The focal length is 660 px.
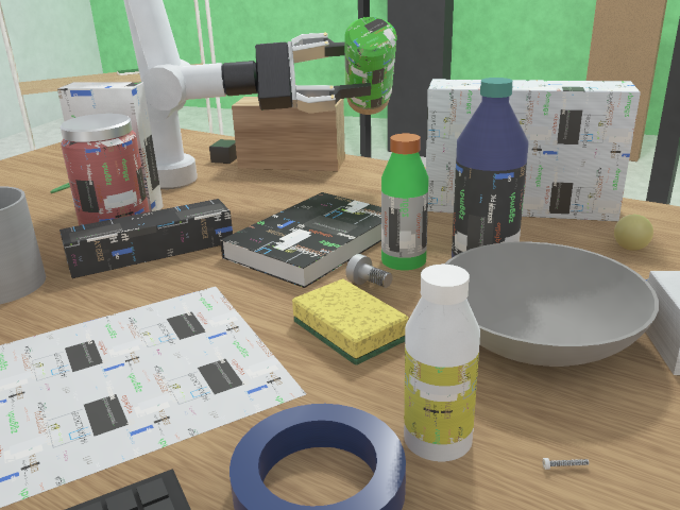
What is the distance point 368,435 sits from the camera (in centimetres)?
44.0

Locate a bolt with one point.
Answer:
[563,462]

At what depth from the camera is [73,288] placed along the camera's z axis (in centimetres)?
69.1

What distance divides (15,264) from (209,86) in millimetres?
331

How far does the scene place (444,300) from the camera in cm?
40.4

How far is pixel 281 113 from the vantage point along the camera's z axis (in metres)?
0.981

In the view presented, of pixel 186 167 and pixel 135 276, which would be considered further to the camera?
pixel 186 167

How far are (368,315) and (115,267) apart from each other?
0.315 meters

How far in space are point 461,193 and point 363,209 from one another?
16.7 cm

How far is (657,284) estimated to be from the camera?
1.824 feet

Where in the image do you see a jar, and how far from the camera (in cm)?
[370,62], 81.1 cm

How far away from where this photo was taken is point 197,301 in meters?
0.658

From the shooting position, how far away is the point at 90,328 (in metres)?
0.617

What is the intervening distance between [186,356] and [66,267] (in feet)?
0.824

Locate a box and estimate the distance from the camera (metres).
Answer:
[560,147], 0.777 metres

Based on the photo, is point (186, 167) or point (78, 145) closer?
point (78, 145)

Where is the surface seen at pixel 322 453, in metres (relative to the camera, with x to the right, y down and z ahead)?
(-0.012, 0.139, 0.460)

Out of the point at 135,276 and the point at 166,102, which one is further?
the point at 166,102

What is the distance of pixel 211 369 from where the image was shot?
553 mm

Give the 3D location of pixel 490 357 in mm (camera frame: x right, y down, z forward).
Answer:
(127, 87, 556)

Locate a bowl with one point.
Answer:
(555, 302)
